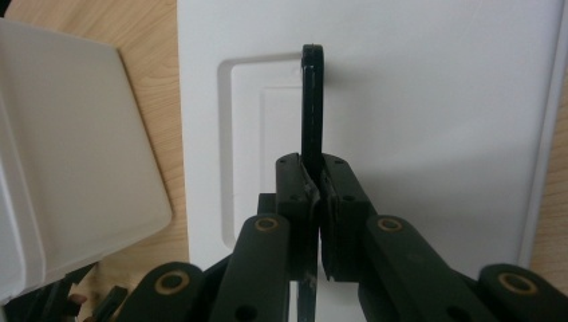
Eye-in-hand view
[request] which one is more distant the spot at (x=523, y=94) or the spot at (x=42, y=263)
[reply] The spot at (x=42, y=263).
[request] Which is closer to the camera if you compare the spot at (x=476, y=44) and the spot at (x=81, y=51)?
[reply] The spot at (x=476, y=44).
[request] From the viewpoint of this shot, is the spot at (x=521, y=158) under 20 cm away?
[reply] Yes.
[request] What distance is the spot at (x=450, y=183) from the camera at?
[reply] 15.0 cm.
[request] Estimate the distance from the camera to the spot at (x=402, y=67).
[reply] 14.7 cm.
